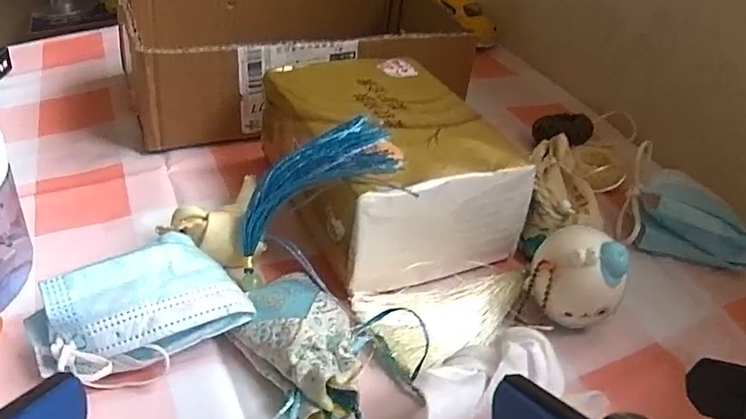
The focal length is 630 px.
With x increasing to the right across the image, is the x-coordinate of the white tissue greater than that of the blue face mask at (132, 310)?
yes
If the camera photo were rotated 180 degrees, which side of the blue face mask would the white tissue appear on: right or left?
left
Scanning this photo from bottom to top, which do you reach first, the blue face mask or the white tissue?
the white tissue
